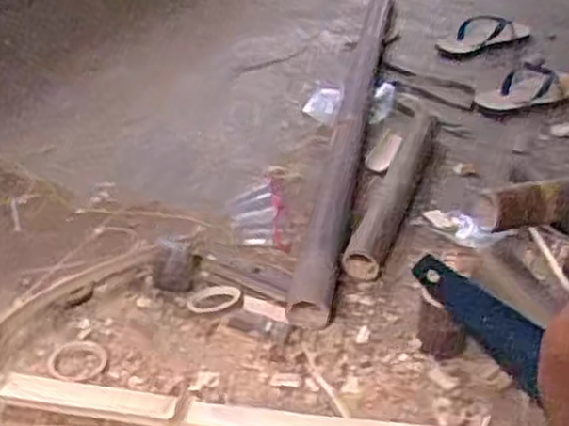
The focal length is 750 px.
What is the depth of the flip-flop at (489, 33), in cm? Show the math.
Opposite edges: (437, 49), (528, 25)
Physical span: about 23.7 cm
Apparent span = sqrt((528 - 437)^2 + (49 - 25)^2) = 94 px
Depth = focal length * physical span / apparent span = 750 * 23.7 / 94 = 189.1 cm
